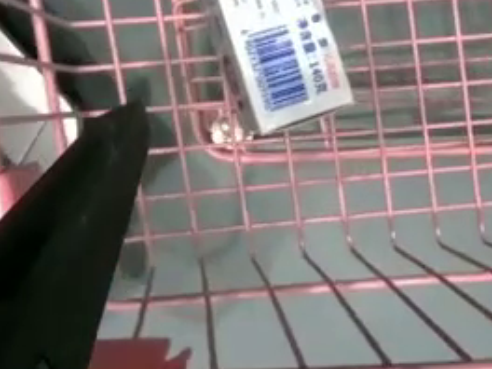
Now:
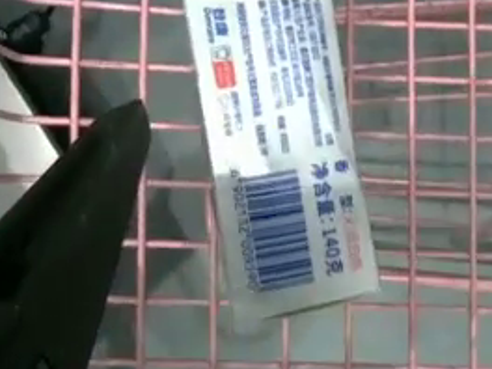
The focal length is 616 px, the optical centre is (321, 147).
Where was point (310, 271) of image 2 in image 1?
[304, 92]
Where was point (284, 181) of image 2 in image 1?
[279, 33]
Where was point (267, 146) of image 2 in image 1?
[264, 10]
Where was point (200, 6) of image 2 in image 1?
out of view
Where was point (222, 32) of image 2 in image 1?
out of view
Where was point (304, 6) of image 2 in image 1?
out of view
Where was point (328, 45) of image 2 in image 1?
out of view
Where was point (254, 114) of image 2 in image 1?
out of view
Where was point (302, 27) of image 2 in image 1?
out of view
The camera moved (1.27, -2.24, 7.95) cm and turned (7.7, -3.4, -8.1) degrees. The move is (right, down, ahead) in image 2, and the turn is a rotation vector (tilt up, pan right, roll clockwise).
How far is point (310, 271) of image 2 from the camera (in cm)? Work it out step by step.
In image 1: (304, 92)
Lens distortion: small
Corrected for the turn = (304, 92) rotated by (-7.7, 3.4, 8.1) degrees = (343, 175)
Shift in y = 175 - 271 = -96 px
Pixels from centre = 175 - 147 = 28 px
Depth = (focal length · move down - pixels from centre · move ahead) / shift = (616 · (-2.24) - 28 · 7.95) / (-96) = (-1379.84 - 222.6) / (-96) = -1602.44 / (-96) = 16.7 cm
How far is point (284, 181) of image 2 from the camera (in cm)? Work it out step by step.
In image 1: (279, 33)
Lens distortion: small
Corrected for the turn = (279, 33) rotated by (-7.7, 3.4, 8.1) degrees = (326, 115)
Shift in y = 115 - 181 = -66 px
Pixels from centre = 115 - 147 = -32 px
Depth = (focal length · move down - pixels from centre · move ahead) / shift = (616 · (-2.24) - (-32) · 7.95) / (-66) = (-1379.84 - (-254.4)) / (-66) = -1125.44 / (-66) = 17.1 cm
